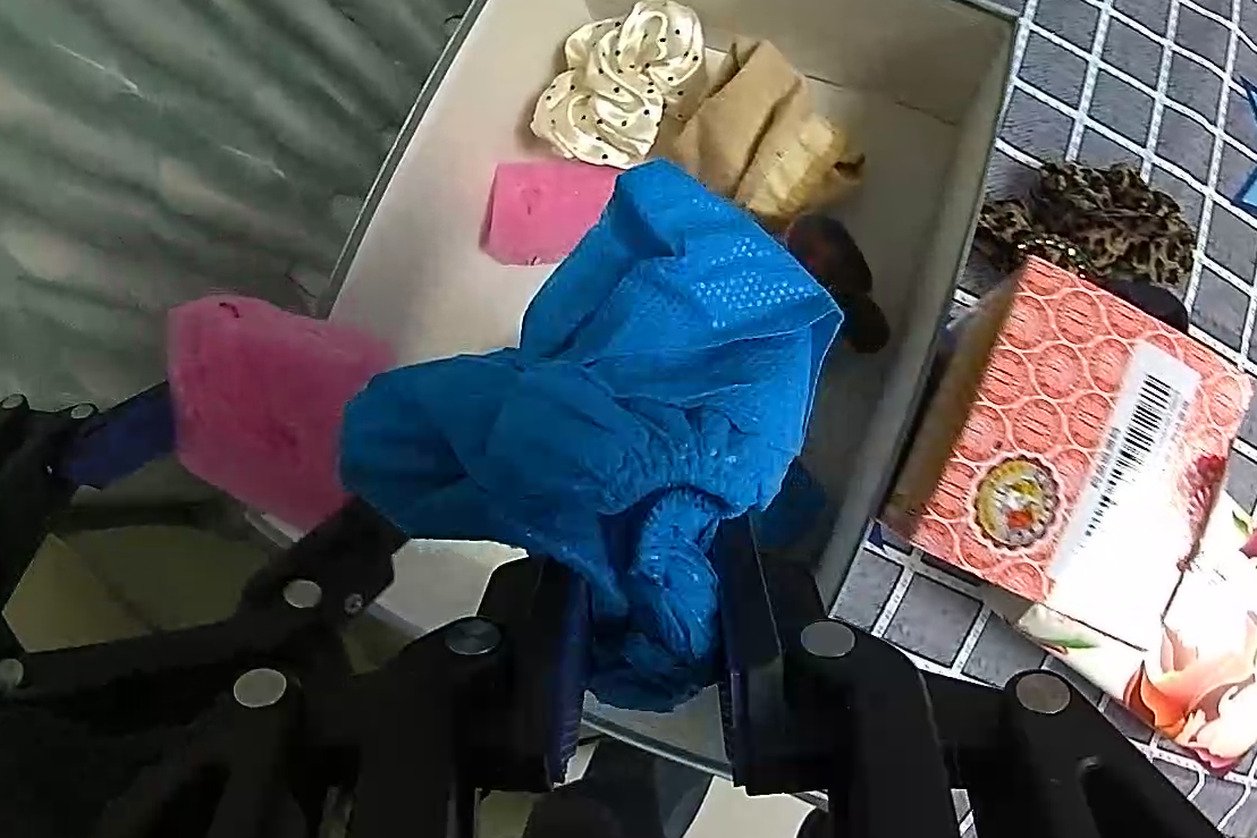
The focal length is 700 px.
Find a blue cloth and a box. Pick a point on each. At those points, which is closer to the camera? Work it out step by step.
Blue cloth: at (641, 416), depth ≈ 9.6 cm
Box: at (1063, 467), depth ≈ 14.0 cm
Comparison: 9.6 < 14.0
Answer: blue cloth
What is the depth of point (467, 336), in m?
0.32
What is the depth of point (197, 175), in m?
0.68
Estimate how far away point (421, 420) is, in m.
0.11
